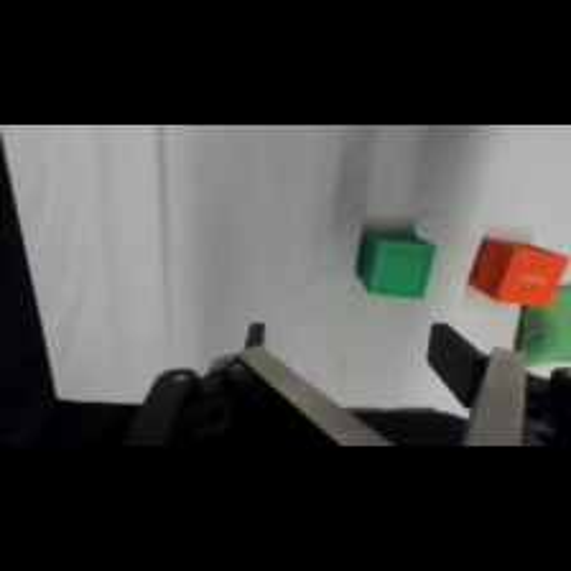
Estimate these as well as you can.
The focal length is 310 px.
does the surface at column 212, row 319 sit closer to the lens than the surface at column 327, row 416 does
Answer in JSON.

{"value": false}

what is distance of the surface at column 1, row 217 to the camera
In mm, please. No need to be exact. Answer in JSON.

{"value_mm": 341}

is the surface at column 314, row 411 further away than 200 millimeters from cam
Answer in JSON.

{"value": false}

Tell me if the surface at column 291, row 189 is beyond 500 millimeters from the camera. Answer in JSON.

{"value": false}

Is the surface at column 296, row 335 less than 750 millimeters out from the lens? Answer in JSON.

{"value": true}

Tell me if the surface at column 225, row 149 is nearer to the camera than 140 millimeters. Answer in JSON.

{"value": false}

